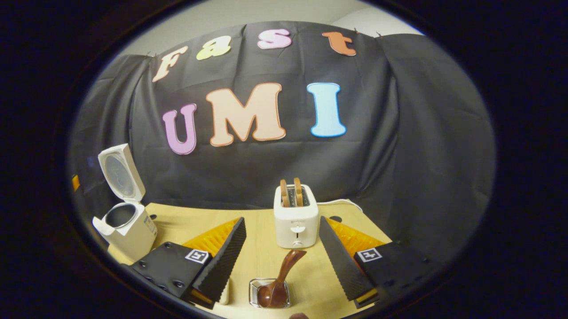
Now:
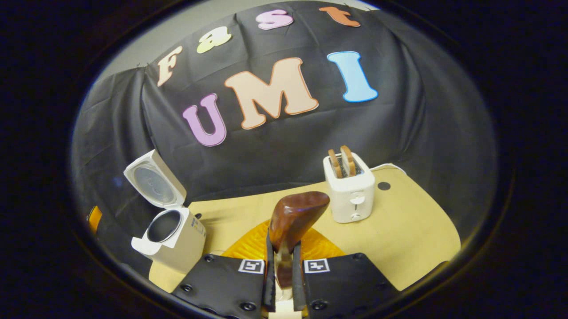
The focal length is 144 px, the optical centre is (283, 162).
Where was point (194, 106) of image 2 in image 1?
[174, 111]
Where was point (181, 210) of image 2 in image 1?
[137, 206]
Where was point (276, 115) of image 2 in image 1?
[243, 138]
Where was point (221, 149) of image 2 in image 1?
[188, 159]
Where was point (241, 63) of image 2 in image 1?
[227, 79]
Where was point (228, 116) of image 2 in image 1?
[201, 129]
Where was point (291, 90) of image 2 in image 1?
[263, 116]
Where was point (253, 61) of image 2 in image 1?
[238, 80]
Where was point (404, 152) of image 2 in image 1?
[363, 190]
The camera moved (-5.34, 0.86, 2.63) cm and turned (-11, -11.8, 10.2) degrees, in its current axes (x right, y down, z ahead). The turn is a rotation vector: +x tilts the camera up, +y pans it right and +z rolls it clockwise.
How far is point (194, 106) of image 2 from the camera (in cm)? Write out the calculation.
Same point in image 1: (174, 111)
Lens distortion: too large to triangulate
Depth by eye ≈ 61.9 cm
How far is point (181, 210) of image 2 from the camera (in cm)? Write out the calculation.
Same point in image 1: (137, 206)
Lens distortion: too large to triangulate
Depth by eye ≈ 38.6 cm
